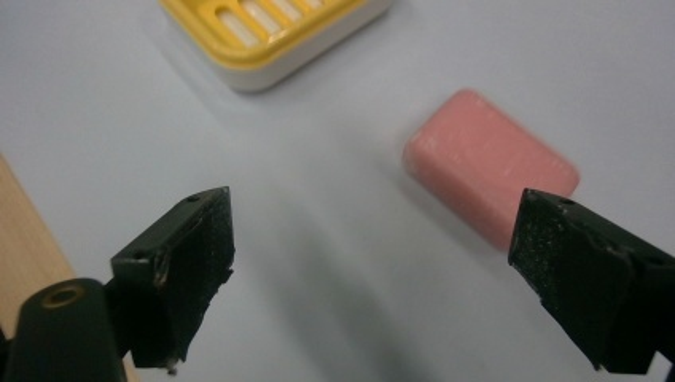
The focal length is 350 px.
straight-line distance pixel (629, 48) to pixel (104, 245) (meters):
0.352
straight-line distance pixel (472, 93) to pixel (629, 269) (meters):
0.141
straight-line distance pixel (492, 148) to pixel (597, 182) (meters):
0.085
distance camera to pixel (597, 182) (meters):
0.203
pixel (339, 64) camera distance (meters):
0.220
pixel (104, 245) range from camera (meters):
0.175
